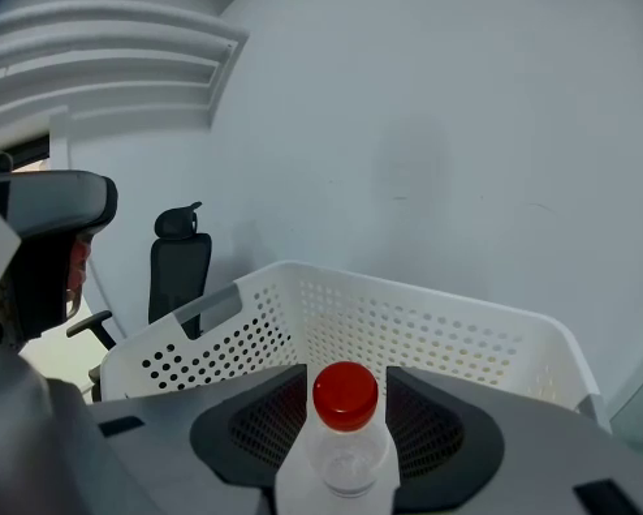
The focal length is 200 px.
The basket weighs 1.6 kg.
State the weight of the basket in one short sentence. The basket weighs 1.6 kg.
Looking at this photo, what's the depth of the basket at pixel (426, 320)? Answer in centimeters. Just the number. 18.5
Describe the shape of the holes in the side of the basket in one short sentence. The holes are round.
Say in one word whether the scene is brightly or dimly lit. Brightly
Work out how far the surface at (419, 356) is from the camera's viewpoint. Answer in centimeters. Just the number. 20.1
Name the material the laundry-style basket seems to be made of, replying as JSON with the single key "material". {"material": "plastic"}
